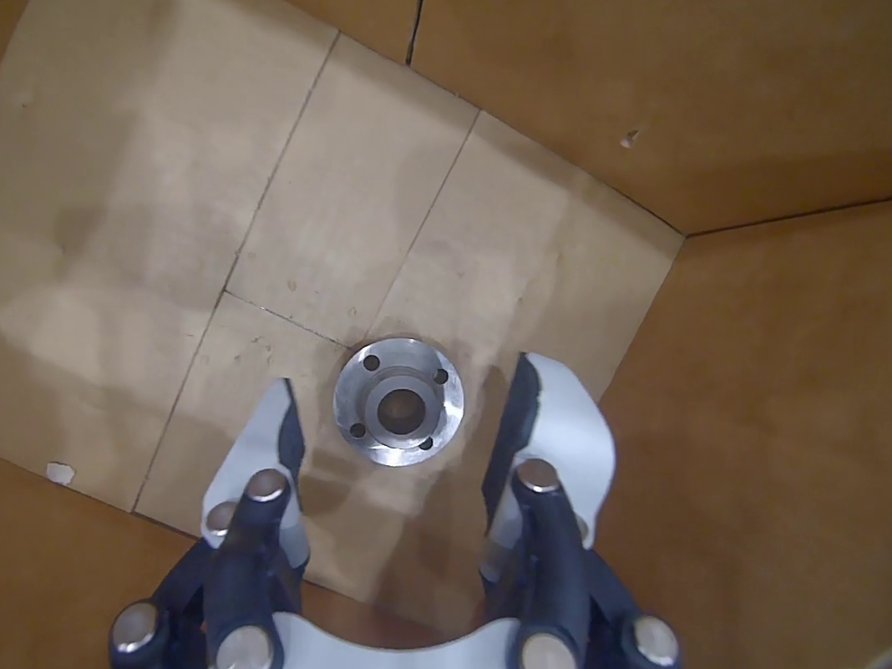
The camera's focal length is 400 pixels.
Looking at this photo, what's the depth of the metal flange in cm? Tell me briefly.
17.4 cm or so.
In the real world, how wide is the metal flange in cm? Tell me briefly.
I'd put it at 5.5 cm.
